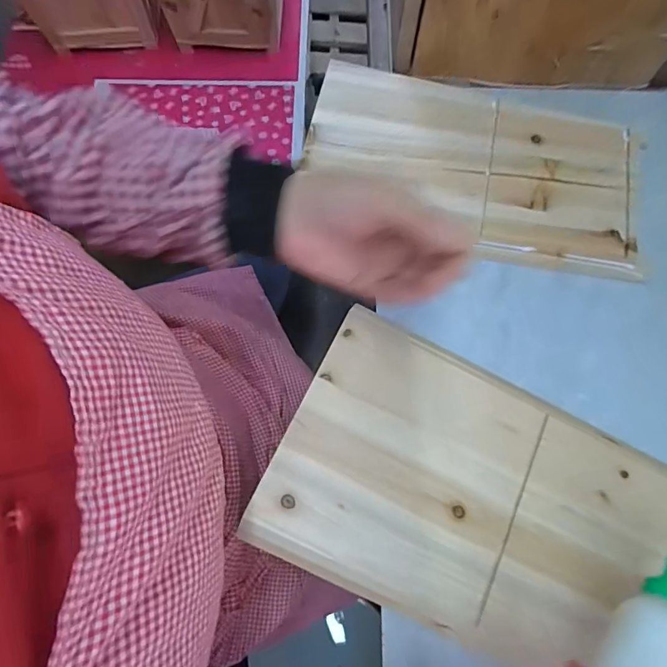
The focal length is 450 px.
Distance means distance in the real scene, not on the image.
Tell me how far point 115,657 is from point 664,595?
0.325 metres

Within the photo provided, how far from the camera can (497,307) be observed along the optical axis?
462 mm

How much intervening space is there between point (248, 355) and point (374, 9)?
500 mm

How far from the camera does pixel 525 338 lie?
453 mm

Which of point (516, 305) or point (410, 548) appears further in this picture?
point (516, 305)

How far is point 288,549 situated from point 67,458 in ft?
0.766

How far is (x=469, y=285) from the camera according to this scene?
465 mm

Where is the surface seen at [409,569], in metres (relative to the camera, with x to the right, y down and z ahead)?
(0.062, 0.191, 0.364)

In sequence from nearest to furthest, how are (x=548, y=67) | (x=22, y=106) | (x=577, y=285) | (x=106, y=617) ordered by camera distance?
1. (x=106, y=617)
2. (x=22, y=106)
3. (x=577, y=285)
4. (x=548, y=67)

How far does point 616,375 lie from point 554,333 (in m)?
0.069

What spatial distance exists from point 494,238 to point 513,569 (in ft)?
1.005

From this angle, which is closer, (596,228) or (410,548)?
(410,548)

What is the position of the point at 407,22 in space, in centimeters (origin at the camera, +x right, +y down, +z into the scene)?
(8.3, -34.6, 50.1)

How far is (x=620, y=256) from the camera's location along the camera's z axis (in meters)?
0.456

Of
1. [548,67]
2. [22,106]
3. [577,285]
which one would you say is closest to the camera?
[22,106]

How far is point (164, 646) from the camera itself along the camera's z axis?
0.194 meters

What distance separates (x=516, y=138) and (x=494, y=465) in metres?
0.352

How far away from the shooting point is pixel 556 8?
0.464m

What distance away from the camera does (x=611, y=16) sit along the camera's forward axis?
1.532 feet

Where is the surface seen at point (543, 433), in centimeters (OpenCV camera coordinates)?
(18.5, 8.8, 39.7)

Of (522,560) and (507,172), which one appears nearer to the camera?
(522,560)

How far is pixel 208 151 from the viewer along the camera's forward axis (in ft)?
0.934

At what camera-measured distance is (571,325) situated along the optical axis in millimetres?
451
